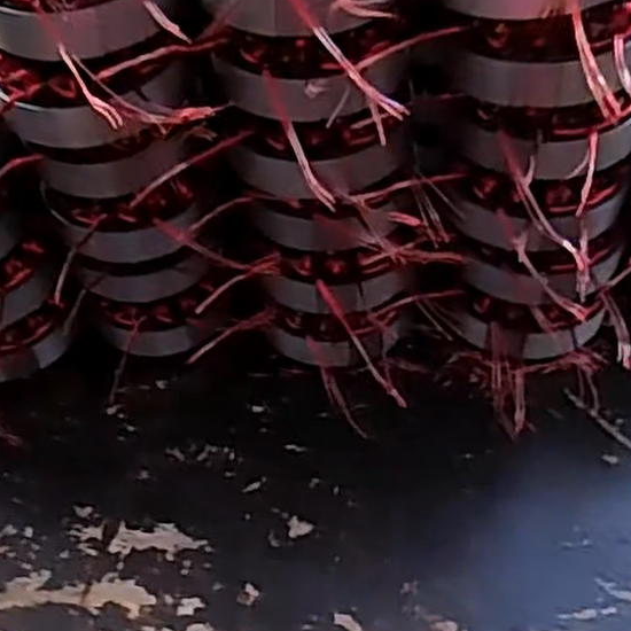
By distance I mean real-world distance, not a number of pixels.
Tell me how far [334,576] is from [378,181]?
18.3cm

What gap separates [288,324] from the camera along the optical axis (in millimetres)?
450

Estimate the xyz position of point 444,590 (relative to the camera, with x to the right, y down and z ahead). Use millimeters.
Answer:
(58, 125, 391)

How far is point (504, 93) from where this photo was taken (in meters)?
0.358

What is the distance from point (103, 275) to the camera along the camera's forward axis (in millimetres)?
433

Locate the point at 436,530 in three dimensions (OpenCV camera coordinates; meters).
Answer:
(0.057, 0.102, 0.409)

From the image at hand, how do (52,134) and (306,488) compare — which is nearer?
(52,134)

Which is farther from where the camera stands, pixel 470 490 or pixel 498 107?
pixel 470 490

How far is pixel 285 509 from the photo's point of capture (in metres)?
0.415

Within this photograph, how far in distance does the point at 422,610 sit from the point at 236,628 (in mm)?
83

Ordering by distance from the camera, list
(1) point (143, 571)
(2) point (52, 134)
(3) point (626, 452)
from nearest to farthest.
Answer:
(2) point (52, 134)
(1) point (143, 571)
(3) point (626, 452)

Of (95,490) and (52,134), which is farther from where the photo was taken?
(95,490)

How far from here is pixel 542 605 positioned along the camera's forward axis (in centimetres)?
38.6

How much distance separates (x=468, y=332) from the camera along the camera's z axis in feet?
1.556

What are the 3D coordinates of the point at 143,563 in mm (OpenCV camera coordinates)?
(-82, 119, 397)

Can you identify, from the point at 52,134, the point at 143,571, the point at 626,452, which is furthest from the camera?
the point at 626,452

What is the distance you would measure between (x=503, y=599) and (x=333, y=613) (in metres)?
0.076

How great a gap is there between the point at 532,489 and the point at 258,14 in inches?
10.08

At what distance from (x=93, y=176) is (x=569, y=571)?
281mm

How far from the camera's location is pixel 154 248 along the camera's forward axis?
0.420m

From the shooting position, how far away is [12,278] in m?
0.420

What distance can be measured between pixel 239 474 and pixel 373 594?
9.0cm

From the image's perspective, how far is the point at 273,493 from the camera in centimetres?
42.1
